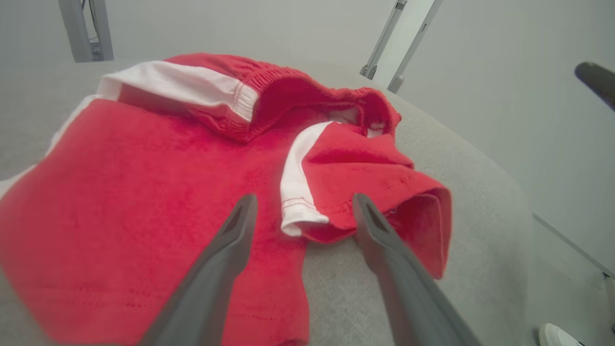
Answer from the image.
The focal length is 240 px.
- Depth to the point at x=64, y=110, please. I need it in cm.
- About 16.7 centimetres.
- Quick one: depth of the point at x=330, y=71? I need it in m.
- It's 0.466 metres away.
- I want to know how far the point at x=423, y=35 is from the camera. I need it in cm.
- Around 91.2 centimetres.
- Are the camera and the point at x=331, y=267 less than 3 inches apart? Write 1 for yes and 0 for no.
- 0
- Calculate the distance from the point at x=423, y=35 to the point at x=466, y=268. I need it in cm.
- About 98.8 centimetres.
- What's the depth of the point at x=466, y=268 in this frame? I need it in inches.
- Maybe 8.2 inches.
